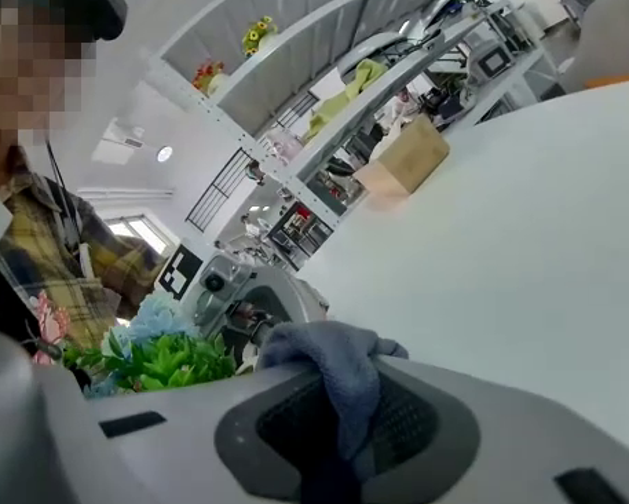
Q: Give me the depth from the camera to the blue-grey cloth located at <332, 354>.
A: 84 millimetres
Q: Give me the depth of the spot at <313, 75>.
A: 1124 millimetres
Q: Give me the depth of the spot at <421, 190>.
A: 294 millimetres
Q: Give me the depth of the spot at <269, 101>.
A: 1043 millimetres
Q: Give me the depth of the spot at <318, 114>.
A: 914 millimetres
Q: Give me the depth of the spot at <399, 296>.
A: 181 millimetres
